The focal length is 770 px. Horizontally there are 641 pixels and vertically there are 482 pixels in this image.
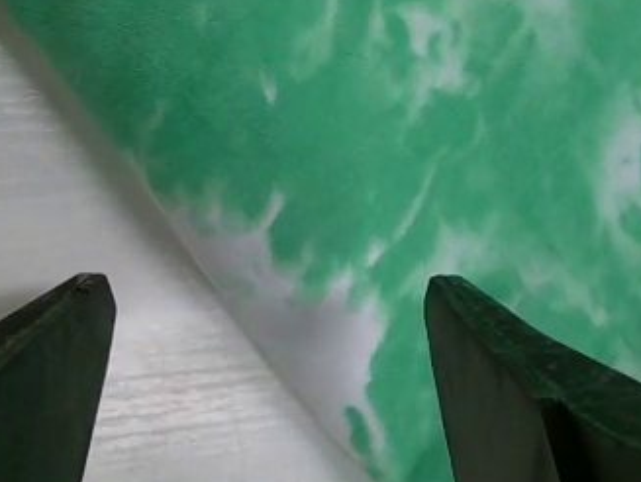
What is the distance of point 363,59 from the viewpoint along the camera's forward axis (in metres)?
0.165

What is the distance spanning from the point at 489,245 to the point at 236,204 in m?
0.072

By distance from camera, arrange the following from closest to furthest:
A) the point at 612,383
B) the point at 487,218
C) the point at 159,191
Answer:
1. the point at 612,383
2. the point at 159,191
3. the point at 487,218

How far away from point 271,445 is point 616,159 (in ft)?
0.389

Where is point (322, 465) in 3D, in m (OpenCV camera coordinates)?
(0.000, 0.060, 0.208)

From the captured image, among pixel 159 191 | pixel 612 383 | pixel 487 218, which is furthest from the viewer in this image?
pixel 487 218

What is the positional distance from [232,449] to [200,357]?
2.7cm

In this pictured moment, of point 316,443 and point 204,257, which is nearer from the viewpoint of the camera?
point 204,257

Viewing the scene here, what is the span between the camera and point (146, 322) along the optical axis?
0.176m

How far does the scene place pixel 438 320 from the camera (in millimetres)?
143

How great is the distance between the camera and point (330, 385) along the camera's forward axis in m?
0.183

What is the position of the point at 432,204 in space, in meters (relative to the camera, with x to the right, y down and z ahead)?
(0.026, -0.009, 0.183)

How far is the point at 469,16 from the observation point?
176 millimetres

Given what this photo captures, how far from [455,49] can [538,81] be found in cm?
2.7

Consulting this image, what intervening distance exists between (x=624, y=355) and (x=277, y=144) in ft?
0.420

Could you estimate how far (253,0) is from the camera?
0.486 ft

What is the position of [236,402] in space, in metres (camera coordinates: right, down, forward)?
(-0.021, 0.040, 0.191)

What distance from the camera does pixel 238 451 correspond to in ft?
0.637

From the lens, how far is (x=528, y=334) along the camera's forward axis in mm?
110

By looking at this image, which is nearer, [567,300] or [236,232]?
[236,232]

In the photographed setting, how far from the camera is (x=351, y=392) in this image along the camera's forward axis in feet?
0.607

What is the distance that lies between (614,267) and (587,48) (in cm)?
6.2
